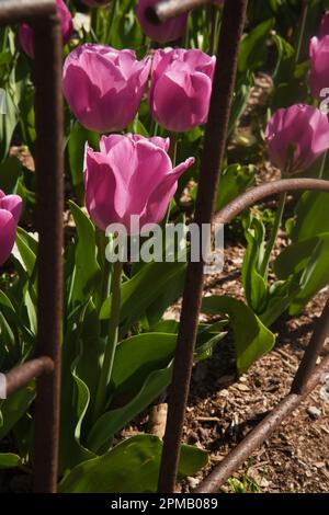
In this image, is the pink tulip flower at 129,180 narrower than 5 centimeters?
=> No
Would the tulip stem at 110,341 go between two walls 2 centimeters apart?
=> Yes
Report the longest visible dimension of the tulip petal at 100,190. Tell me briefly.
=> Looks like 6.0 centimeters.
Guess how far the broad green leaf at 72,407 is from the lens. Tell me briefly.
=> Depth: 100.3 centimeters.
